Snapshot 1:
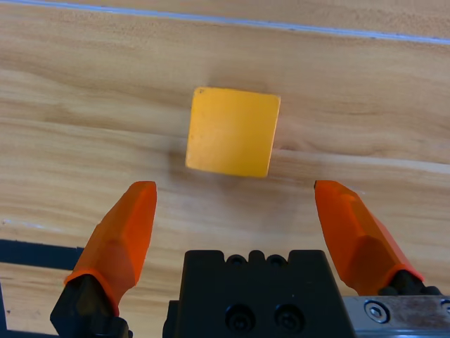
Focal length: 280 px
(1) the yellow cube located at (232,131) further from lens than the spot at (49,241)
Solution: No.
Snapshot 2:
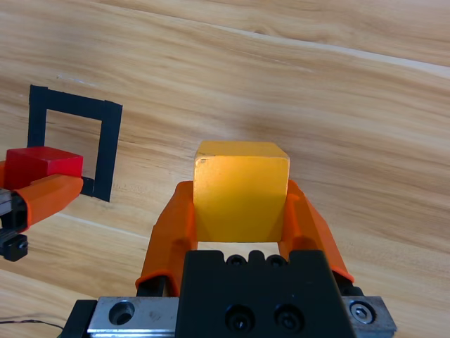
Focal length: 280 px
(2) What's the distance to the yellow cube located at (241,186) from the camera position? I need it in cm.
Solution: About 12.2 cm.
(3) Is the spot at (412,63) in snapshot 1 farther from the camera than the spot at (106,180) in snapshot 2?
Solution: No.
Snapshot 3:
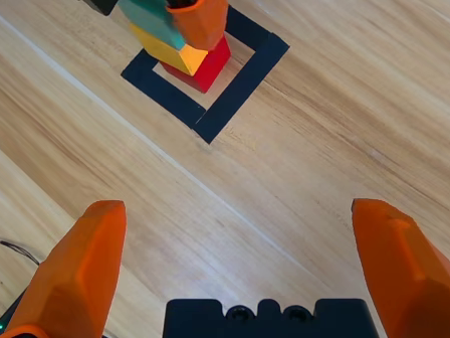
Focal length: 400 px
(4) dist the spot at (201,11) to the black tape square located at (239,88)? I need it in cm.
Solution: About 13.7 cm.
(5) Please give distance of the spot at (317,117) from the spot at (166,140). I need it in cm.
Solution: About 12.3 cm.
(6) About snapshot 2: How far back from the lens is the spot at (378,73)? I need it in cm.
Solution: About 23.4 cm.
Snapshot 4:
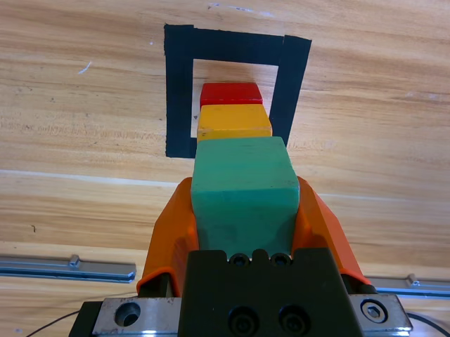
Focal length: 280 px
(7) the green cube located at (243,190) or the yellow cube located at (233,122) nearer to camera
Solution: The green cube.
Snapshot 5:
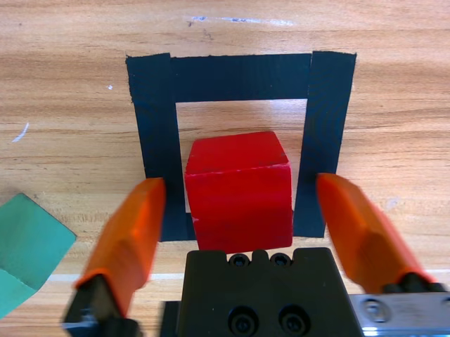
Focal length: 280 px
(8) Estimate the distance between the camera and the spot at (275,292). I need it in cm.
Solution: About 6.6 cm.
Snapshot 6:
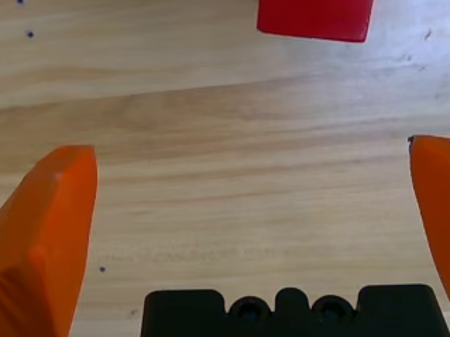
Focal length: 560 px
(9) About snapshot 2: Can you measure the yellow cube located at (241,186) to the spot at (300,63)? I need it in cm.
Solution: About 16.8 cm.
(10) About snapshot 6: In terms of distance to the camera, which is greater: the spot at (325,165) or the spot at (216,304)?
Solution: The spot at (325,165).
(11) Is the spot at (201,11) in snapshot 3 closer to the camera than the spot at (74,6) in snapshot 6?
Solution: Yes.
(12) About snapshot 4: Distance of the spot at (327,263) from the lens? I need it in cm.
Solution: About 7.6 cm.
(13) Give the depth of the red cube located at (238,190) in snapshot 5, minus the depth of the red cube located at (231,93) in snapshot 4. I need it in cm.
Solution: -8.2 cm.
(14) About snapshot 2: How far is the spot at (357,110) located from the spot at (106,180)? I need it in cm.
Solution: About 25.3 cm.
